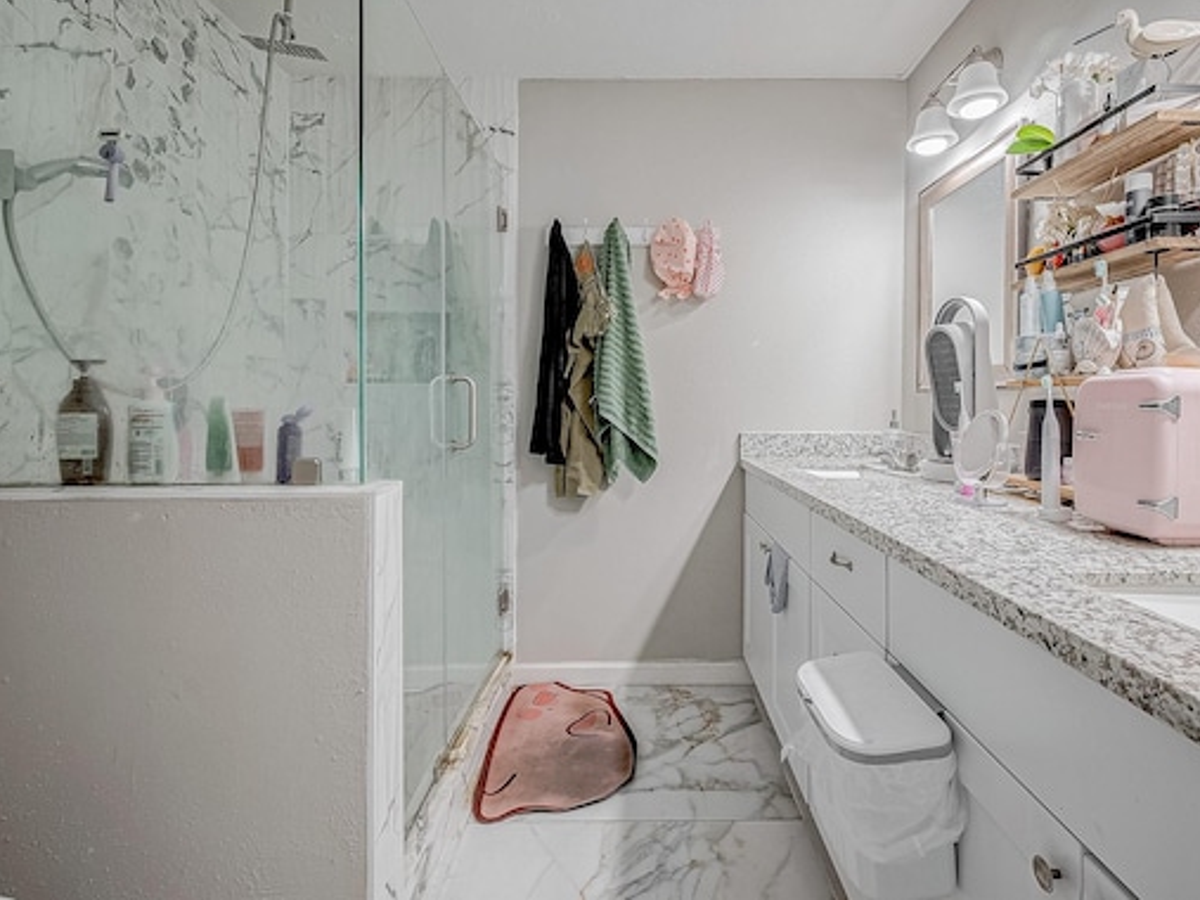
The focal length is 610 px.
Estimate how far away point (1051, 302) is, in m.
1.441
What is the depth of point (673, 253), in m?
2.326
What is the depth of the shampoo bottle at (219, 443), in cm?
106.4
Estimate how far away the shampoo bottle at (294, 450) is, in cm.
106.5
